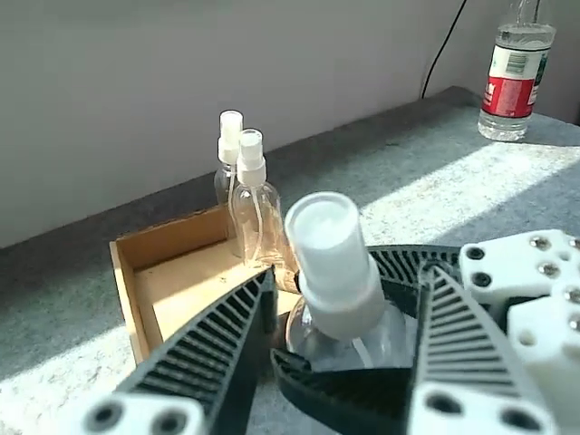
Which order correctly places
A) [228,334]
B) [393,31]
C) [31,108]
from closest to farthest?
[228,334] < [31,108] < [393,31]

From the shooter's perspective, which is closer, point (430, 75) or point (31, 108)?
point (31, 108)

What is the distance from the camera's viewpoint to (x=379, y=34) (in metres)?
0.609

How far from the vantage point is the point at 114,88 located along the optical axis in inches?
17.23

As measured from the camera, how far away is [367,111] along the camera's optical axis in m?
0.671

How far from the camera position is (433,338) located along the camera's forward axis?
3.65 inches

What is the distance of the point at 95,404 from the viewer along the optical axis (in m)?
0.078

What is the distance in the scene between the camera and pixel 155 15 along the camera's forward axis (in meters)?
0.425

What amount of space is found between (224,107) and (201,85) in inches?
1.70

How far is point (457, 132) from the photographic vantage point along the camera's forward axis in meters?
0.578

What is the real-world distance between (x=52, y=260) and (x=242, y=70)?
0.309 meters

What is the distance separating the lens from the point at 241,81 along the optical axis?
1.709 ft

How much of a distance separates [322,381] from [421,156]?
46.9 cm

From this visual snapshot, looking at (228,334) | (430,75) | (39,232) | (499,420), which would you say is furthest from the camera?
(430,75)

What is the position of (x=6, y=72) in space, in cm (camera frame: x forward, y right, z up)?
(37.6, -26.1, 13.4)

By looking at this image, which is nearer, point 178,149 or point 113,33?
point 113,33

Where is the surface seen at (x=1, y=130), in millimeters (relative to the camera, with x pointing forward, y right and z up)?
(397, -280, 85)

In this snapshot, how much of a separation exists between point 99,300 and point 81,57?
0.237 m

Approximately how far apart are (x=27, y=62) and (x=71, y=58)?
38 mm

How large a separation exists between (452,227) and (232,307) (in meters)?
0.356

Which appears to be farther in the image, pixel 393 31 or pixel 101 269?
pixel 393 31

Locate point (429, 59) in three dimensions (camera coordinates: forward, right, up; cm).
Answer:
(68.9, 23.4, 26.5)

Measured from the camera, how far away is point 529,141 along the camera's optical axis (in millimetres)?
544
